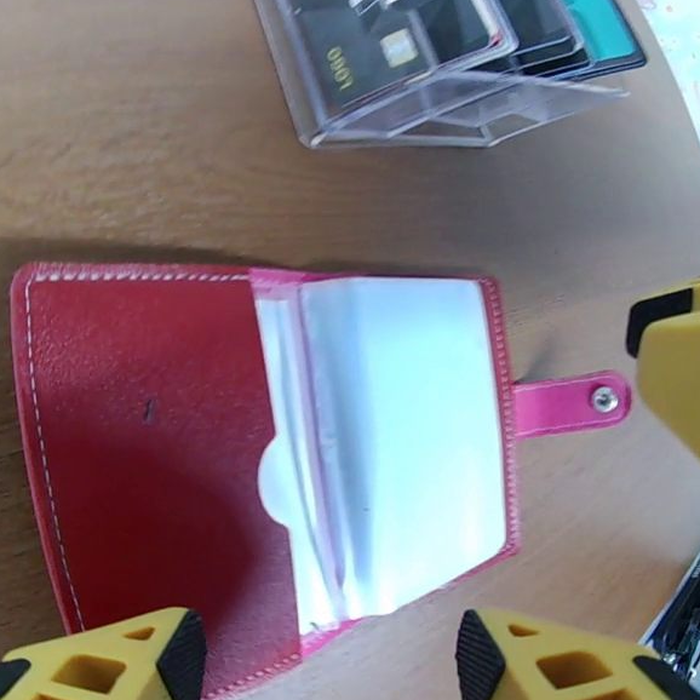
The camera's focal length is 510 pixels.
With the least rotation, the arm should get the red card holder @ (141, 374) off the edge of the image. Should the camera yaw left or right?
Right
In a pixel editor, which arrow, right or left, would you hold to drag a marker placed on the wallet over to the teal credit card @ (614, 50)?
Right
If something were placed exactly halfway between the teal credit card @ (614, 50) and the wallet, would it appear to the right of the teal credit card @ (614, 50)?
No
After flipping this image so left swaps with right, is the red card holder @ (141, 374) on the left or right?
Right
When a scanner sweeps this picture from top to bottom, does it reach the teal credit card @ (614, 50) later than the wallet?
No
